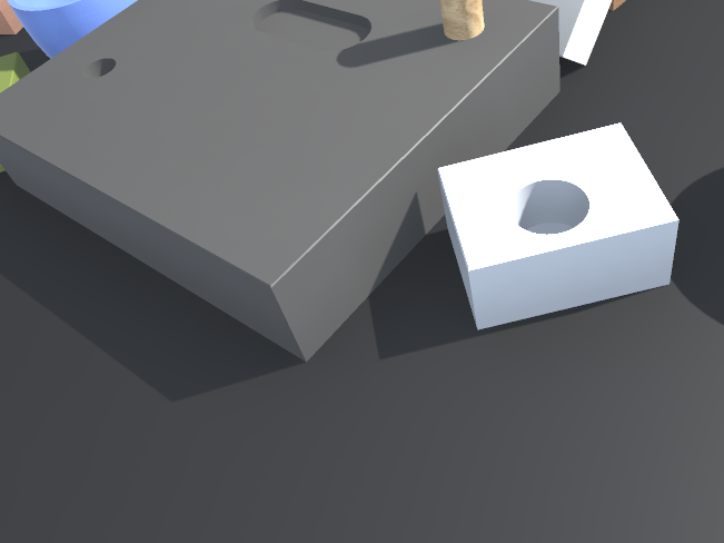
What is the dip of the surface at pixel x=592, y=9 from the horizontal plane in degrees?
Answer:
90 deg
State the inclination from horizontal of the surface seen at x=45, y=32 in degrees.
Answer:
87 deg
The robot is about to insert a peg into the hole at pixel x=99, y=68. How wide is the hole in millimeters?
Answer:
16 mm
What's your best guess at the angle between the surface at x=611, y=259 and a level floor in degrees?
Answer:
90 deg
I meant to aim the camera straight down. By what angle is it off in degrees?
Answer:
44 deg
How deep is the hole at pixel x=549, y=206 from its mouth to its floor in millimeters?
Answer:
21 mm
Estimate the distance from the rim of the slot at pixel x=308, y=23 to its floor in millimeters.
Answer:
6 mm
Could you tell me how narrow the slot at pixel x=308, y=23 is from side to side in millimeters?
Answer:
29 mm
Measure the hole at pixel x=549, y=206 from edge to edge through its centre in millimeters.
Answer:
27 mm
